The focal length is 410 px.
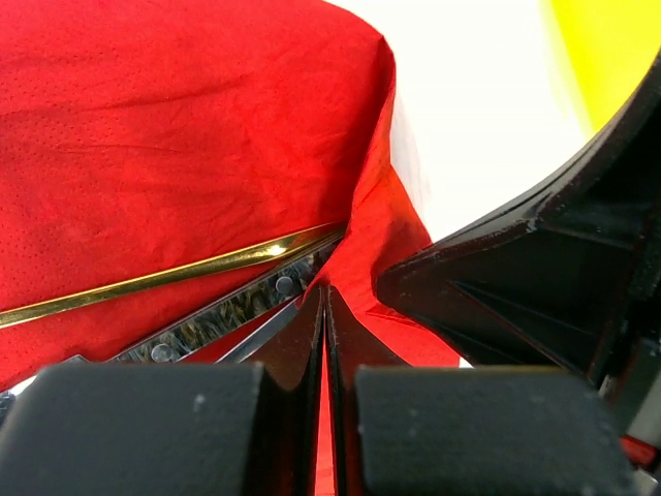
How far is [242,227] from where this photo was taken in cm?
14.4

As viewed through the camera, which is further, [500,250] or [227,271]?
[227,271]

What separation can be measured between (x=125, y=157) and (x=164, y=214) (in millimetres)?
21

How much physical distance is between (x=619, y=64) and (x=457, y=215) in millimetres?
107

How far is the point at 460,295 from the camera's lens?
0.429 feet

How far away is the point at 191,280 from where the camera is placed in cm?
13.8

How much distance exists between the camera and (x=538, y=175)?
0.682 ft

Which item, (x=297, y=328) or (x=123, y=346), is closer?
(x=297, y=328)

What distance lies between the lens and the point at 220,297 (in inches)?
5.61

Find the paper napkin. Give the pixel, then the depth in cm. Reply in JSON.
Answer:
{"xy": [186, 124], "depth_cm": 12.9}

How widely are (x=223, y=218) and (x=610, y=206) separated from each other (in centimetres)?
11.1

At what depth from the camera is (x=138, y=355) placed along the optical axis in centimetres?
12.8

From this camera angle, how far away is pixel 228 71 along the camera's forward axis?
13.0 centimetres

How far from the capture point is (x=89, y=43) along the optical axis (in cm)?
11.5

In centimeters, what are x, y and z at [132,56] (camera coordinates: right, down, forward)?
(-5.9, -5.8, 11.9)

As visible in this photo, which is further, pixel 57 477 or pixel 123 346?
pixel 123 346

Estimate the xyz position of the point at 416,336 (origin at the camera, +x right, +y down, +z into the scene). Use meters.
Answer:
(0.036, 0.036, 0.170)

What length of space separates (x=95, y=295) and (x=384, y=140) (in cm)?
11.2
